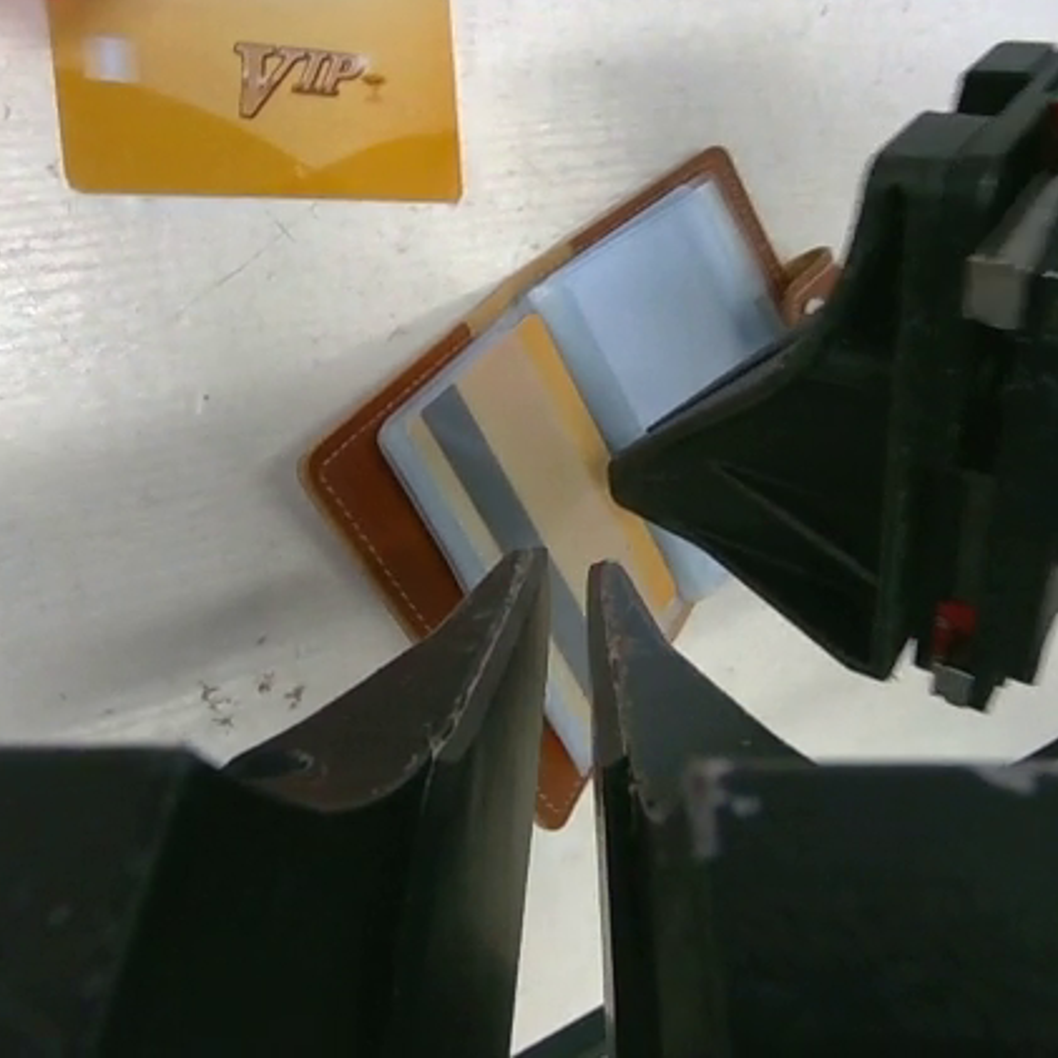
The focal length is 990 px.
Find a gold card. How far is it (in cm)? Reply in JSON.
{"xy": [227, 66], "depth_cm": 20.7}
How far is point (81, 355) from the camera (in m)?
0.196
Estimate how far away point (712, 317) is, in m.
0.268
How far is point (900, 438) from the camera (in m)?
0.153
